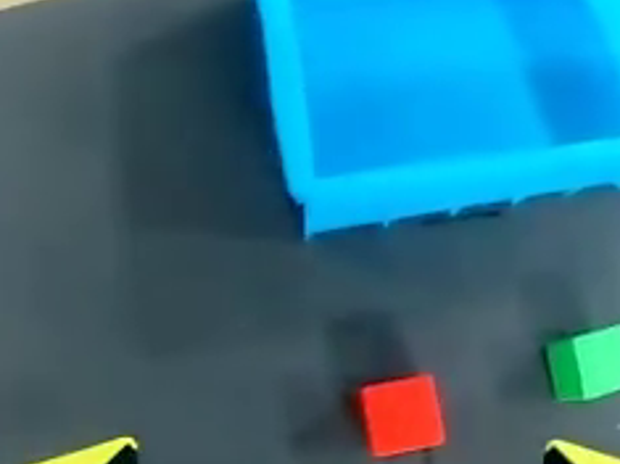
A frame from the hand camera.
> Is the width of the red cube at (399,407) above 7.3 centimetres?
no
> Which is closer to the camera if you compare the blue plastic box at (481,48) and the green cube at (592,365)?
the green cube
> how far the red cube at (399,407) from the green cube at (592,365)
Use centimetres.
9.0 centimetres
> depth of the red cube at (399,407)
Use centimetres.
21.7 centimetres
